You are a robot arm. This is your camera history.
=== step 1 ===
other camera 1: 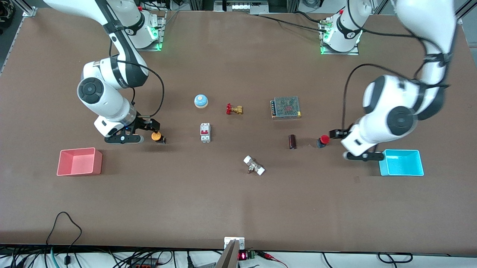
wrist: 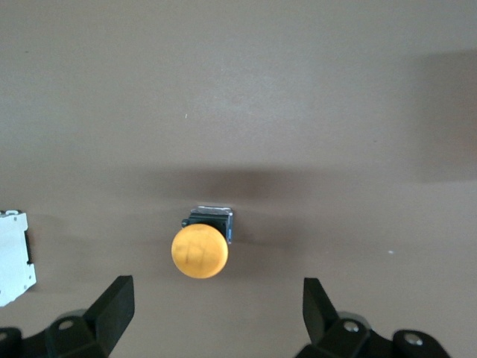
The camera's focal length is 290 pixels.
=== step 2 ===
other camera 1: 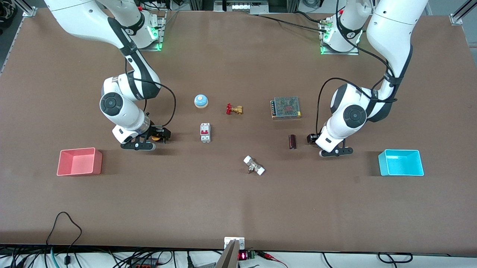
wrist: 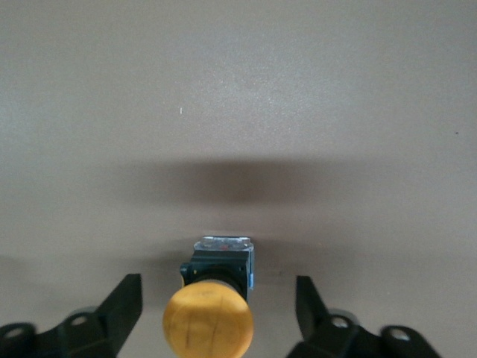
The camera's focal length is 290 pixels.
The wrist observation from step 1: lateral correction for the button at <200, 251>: Left.
